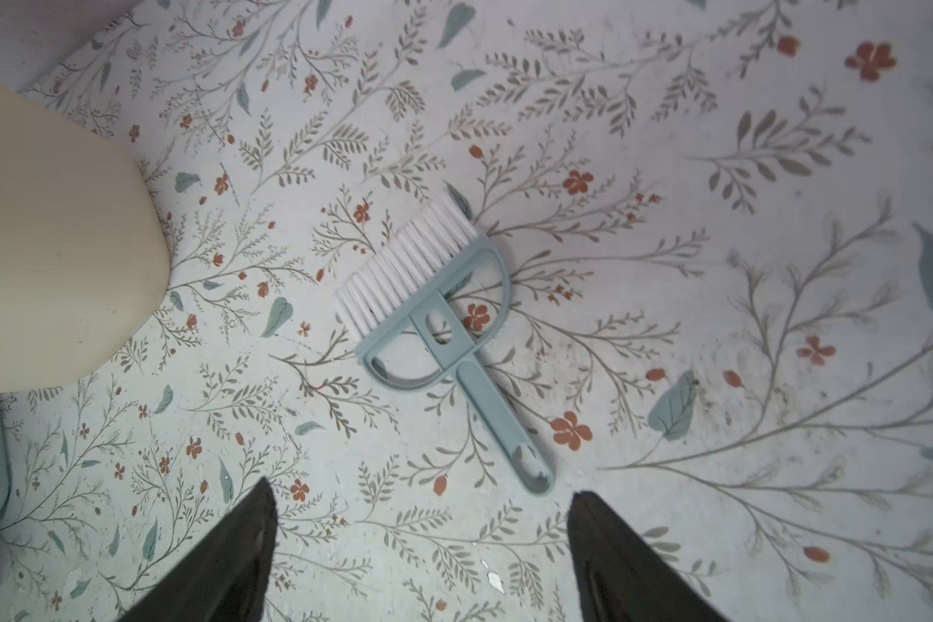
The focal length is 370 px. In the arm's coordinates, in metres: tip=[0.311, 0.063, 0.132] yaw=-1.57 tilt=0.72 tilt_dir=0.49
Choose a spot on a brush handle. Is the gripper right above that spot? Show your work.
Brush handle: pixel (491, 405)
Where the gripper would land: (503, 435)
Offset right in the image ≈ -0.006 m
Offset up in the image ≈ 0.016 m
Image right, in the arm's axes = (cos(yaw), sin(yaw)) = (cos(-1.57), sin(-1.57)) = (0.001, -1.000)
Image up, in the arm's axes = (-sin(yaw), cos(yaw)) = (1.000, 0.001)
Move = offset right * image right + offset up * image up = -0.006 * (0.001, -1.000) + 0.016 * (1.000, 0.001) = (0.016, 0.006) m
Target = tip + move = (0.311, 0.063) + (0.016, 0.006) = (0.327, 0.069) m
Distance to move = sqrt(0.016^2 + 0.006^2) = 0.017 m
Lined up (within 0.02 m)? 0.017 < 0.02, so yes
